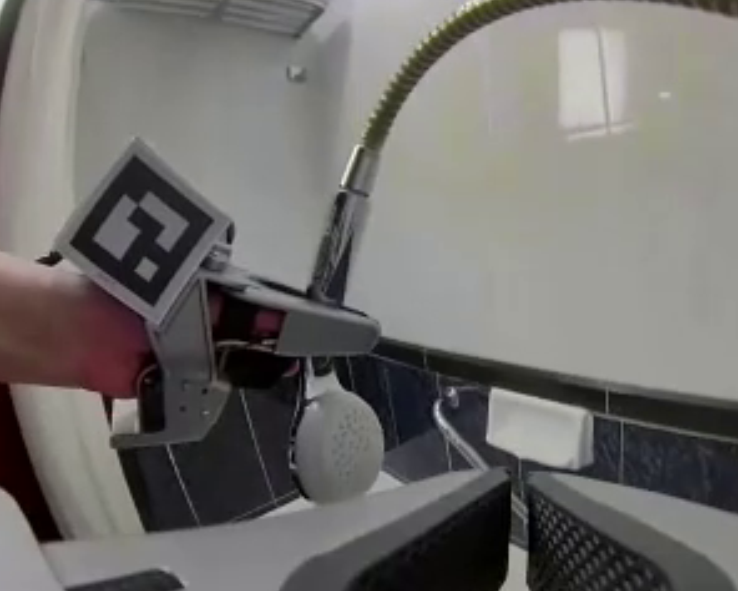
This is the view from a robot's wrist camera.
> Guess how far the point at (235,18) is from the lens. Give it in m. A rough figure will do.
0.97 m
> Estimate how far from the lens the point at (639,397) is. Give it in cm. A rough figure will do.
46 cm
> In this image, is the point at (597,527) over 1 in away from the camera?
Yes
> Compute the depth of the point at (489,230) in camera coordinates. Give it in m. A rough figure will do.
0.67 m
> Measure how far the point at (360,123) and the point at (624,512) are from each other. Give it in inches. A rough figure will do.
42 in
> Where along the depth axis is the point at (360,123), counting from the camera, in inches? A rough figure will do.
39 in
